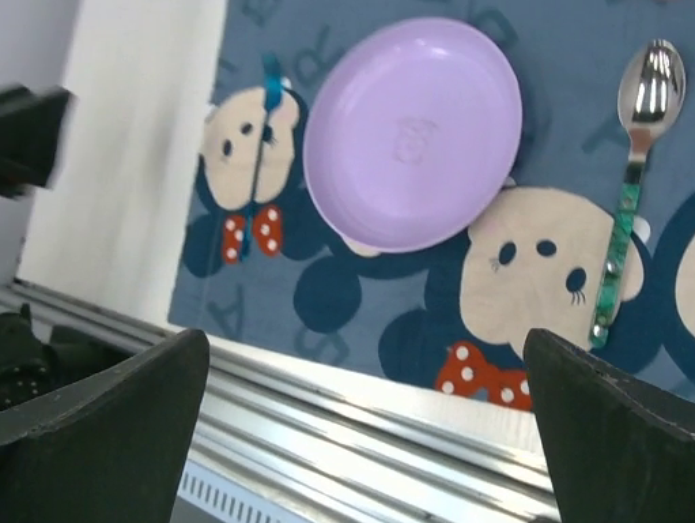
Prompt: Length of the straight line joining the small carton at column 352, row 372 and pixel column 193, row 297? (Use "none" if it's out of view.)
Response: none

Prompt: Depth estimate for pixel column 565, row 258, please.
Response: 38.2 cm.

